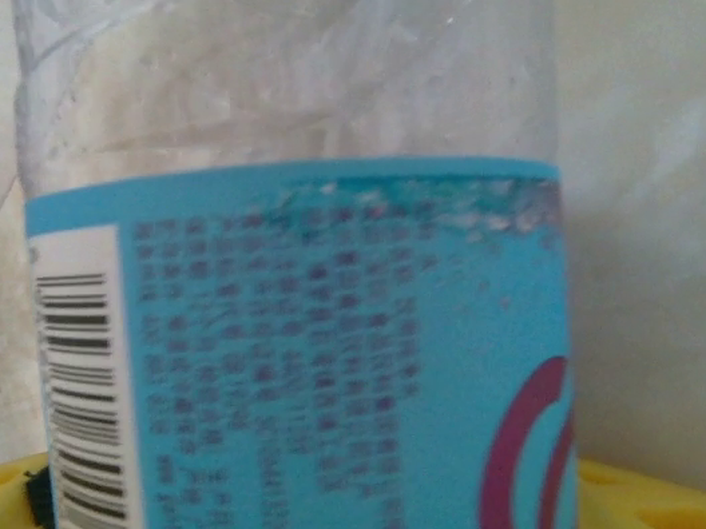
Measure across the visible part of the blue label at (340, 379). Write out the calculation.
Real span ≈ 4.9 cm
Edge pixels: (130, 387), (568, 372)
Span in pixels = sqrt((568 - 130)^2 + (387 - 372)^2) = 438 px
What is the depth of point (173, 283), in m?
0.05
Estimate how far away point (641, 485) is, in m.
0.07
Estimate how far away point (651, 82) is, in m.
0.08
